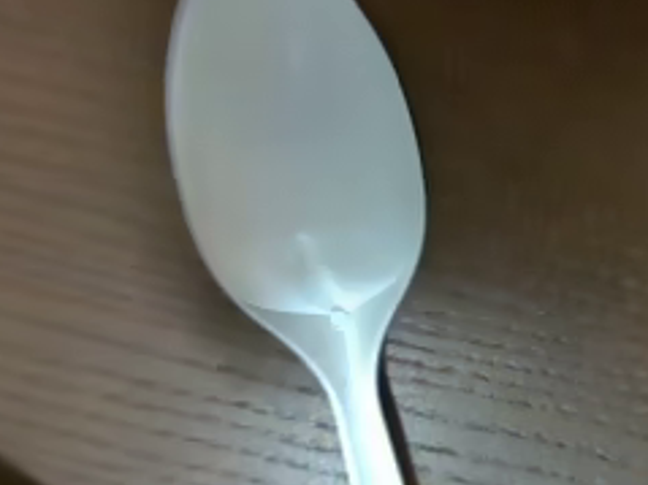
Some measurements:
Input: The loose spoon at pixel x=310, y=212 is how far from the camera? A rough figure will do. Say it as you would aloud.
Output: Fourteen centimetres
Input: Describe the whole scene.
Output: A smooth, white spoon lies on a brown surface with a wood-grain pattern. Its bowl points toward the top of the photo and its handle runs off the bottom edge. The picture is slightly blurry, and the surface is darker toward the upper right.
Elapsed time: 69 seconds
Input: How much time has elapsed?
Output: 69 seconds
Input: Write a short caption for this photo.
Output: A white spoon rests on a brown wood-grain surface.
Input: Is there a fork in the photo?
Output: No, there is no fork in view.
